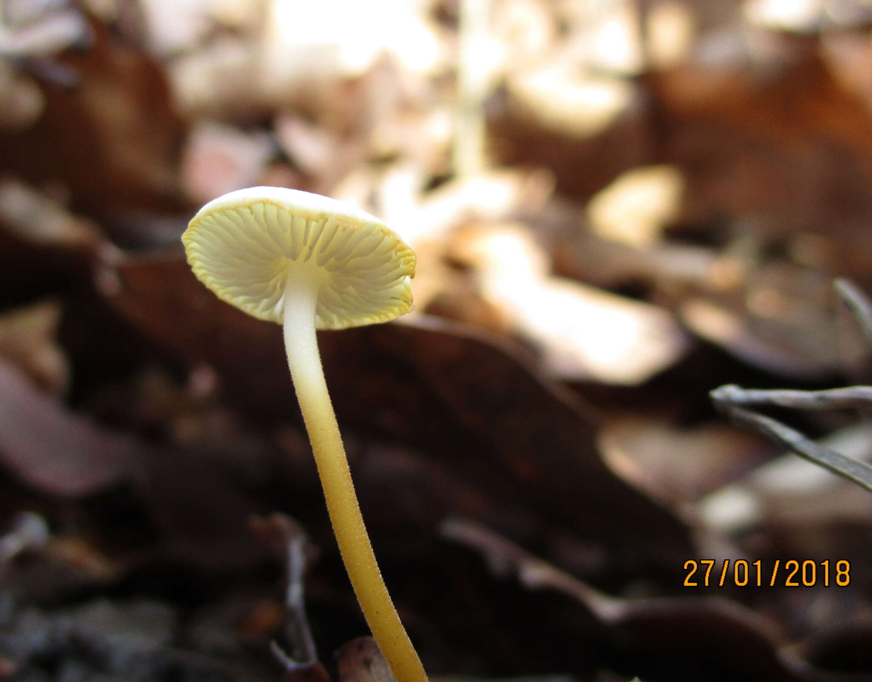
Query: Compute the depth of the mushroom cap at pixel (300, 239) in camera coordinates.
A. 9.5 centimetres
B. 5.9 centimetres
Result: A
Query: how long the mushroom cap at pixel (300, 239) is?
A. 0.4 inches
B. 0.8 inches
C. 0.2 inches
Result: B
